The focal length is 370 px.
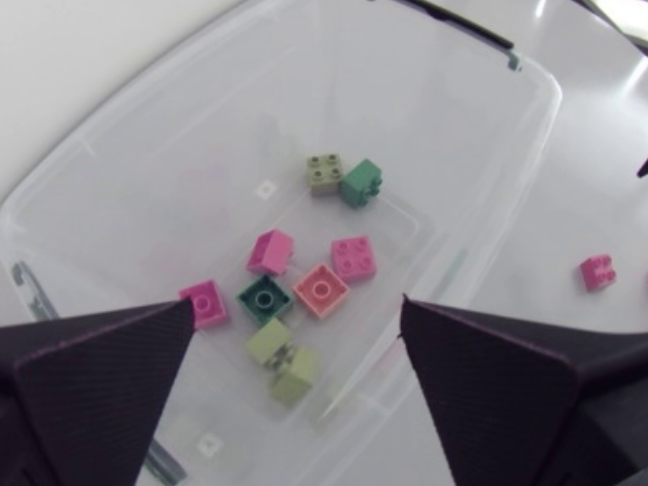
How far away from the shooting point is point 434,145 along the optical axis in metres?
0.284

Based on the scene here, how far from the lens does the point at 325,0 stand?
0.231 meters

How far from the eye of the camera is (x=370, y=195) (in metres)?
0.333

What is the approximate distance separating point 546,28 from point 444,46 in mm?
512

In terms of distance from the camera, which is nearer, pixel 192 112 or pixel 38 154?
pixel 192 112

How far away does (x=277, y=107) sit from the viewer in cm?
27.2

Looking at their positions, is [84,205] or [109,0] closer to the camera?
[84,205]

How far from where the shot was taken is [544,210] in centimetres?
35.0

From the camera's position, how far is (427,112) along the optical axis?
26.4cm

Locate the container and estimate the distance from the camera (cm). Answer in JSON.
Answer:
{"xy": [477, 124], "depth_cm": 24.5}

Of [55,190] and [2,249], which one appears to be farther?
[55,190]

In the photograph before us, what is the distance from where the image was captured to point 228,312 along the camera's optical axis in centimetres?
29.8

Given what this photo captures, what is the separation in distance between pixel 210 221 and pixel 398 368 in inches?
8.37

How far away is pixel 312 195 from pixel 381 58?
0.464 ft

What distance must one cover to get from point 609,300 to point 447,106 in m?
0.274

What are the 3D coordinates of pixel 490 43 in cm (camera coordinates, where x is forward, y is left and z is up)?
(19.4, -10.7, 12.2)

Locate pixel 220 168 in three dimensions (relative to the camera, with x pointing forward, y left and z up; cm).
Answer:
(25.7, 7.4, 5.3)

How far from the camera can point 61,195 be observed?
0.157 m
